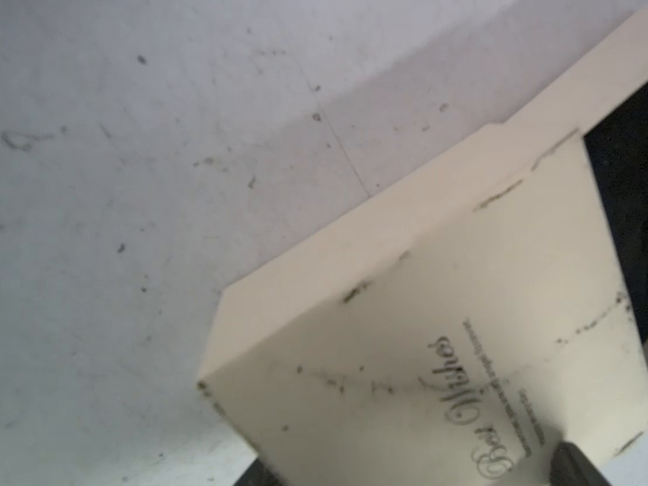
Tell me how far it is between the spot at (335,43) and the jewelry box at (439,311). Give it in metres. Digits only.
0.057
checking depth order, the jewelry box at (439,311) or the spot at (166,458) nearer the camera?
jewelry box at (439,311)
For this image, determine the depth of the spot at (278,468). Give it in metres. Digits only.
0.073
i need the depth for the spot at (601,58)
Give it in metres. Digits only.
0.085
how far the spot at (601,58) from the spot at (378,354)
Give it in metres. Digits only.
0.087
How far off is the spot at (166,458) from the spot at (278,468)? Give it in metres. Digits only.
0.049
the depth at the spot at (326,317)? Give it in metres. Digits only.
0.066
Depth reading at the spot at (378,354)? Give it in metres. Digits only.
0.069
